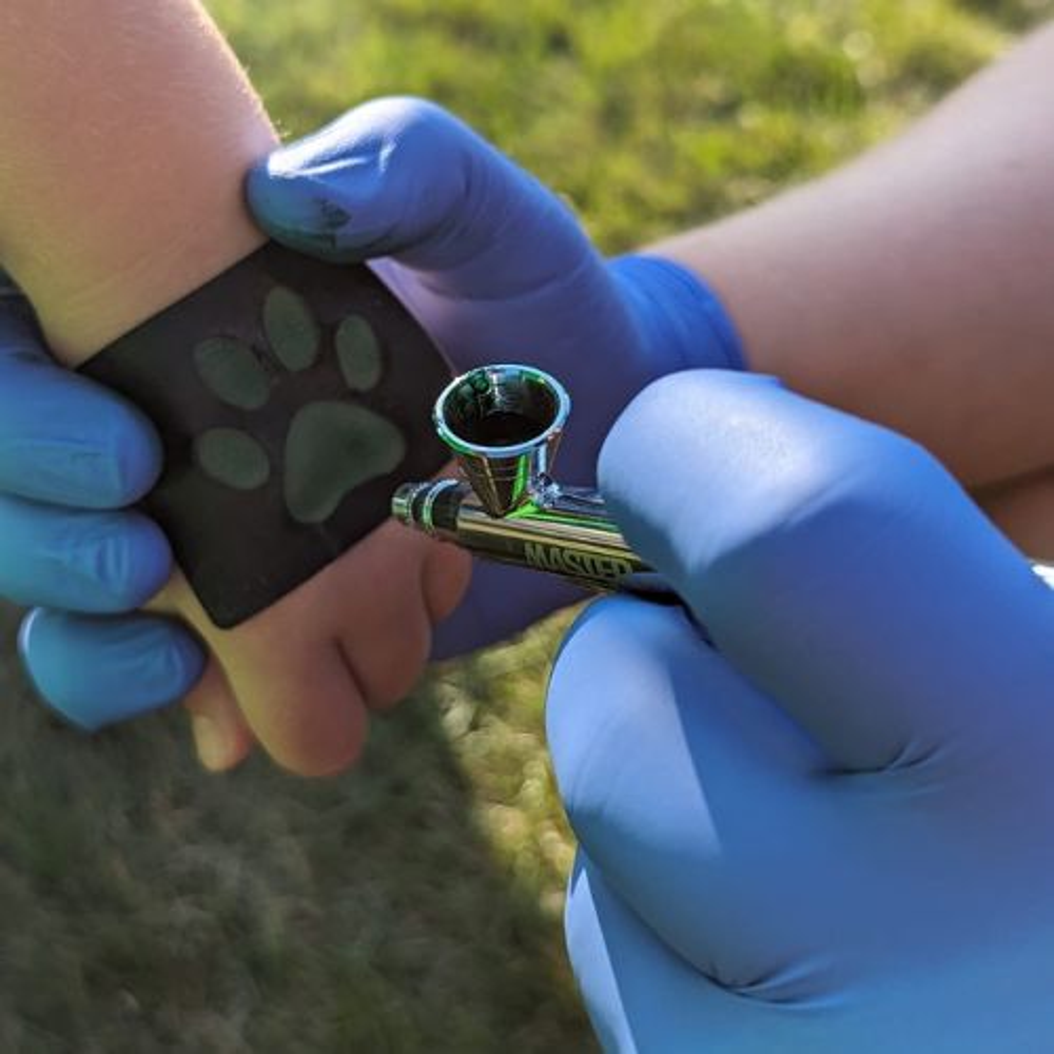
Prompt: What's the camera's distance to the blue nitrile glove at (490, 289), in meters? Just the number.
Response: 0.386

